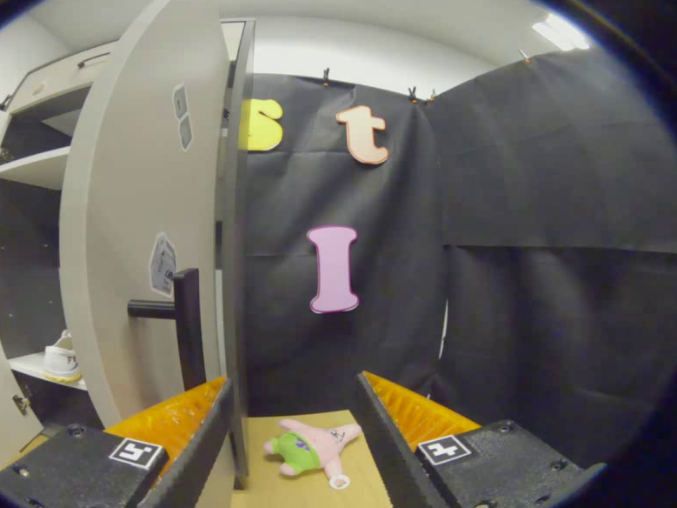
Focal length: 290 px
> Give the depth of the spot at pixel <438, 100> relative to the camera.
99.9 centimetres, roughly.
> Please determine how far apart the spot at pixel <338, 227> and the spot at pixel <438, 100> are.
Roughly 81.1 centimetres in a straight line.
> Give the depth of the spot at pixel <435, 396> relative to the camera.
102.5 centimetres or so.
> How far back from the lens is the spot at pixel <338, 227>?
About 96.5 centimetres.
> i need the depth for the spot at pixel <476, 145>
About 85.7 centimetres.
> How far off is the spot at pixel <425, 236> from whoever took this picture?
The spot at pixel <425, 236> sits about 104.5 centimetres away.
